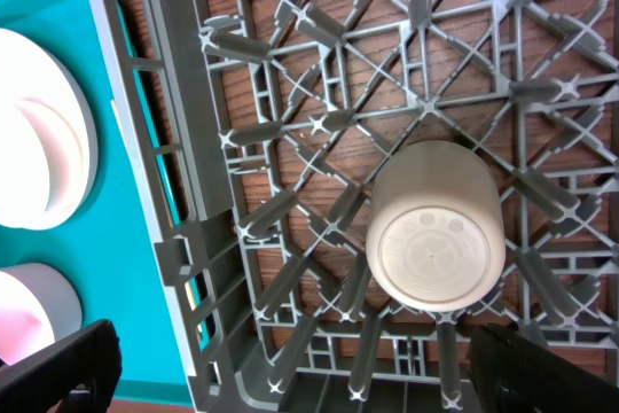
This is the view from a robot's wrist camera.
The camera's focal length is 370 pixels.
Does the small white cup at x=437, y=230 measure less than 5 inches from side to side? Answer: yes
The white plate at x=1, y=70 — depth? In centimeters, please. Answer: 31.8 centimeters
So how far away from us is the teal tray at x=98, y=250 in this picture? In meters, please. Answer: 0.380 meters
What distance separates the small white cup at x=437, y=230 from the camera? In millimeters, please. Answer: 153 millimeters
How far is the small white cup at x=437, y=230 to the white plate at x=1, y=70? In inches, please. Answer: 14.7 inches
